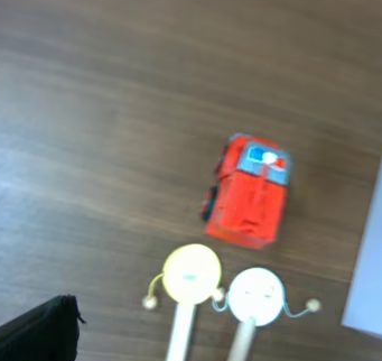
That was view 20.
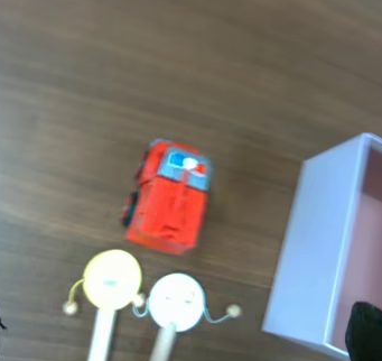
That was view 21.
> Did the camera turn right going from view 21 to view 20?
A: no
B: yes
A
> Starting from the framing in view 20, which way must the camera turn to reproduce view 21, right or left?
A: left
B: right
B
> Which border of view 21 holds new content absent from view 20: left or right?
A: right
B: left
A
